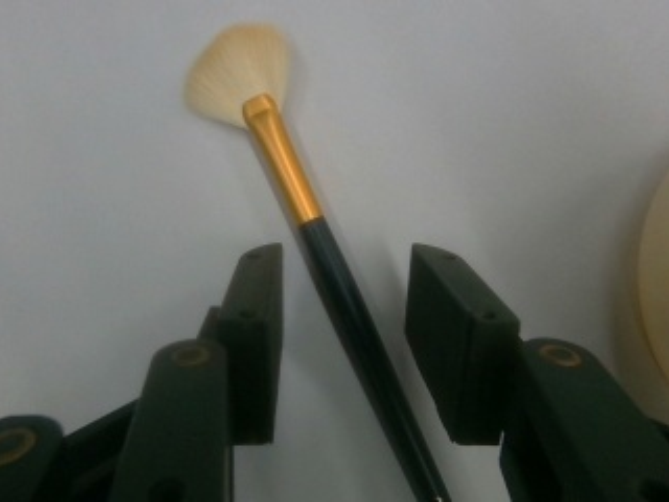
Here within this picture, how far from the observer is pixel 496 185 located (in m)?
0.13

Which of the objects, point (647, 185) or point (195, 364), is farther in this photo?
point (647, 185)

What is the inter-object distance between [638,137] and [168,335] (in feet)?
0.47

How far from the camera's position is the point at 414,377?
12.1 cm

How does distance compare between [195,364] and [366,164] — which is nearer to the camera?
[195,364]

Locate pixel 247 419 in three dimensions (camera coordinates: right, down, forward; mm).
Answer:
(-14, 28, 74)

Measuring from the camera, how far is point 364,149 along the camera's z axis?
12.7 centimetres

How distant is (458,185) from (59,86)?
11.4cm

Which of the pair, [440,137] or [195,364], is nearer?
[195,364]

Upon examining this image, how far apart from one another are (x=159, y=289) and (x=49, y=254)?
31 millimetres

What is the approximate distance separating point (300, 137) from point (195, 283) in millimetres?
49

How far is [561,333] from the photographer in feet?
0.42

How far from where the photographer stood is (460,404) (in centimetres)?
7.6

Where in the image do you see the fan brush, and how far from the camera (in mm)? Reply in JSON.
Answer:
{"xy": [302, 197], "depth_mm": 119}

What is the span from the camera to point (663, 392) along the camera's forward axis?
127 millimetres

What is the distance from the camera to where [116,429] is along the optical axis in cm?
6.3

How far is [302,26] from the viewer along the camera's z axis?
130 millimetres

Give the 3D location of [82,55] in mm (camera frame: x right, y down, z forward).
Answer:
(-71, -55, 122)
